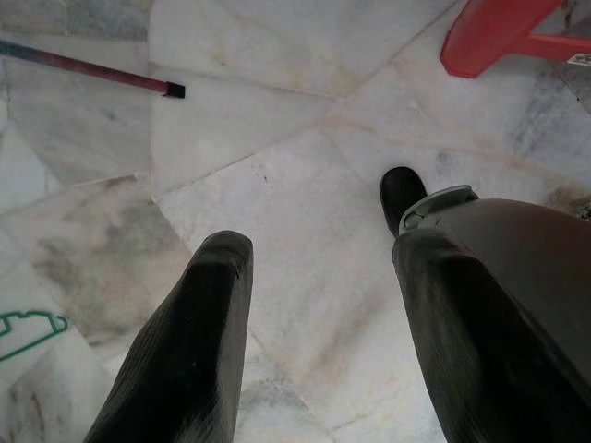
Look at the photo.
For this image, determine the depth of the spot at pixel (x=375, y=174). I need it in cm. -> Somewhere near 61.0 cm.
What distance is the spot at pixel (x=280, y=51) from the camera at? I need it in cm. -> The spot at pixel (x=280, y=51) sits about 61.0 cm away.
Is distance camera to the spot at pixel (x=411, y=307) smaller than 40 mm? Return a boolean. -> False
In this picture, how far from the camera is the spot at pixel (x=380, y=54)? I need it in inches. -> It's about 23.1 in away.
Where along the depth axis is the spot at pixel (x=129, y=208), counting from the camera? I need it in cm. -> Depth: 69.0 cm.
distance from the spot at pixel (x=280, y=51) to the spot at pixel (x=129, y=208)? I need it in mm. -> Around 386 mm, point to point.
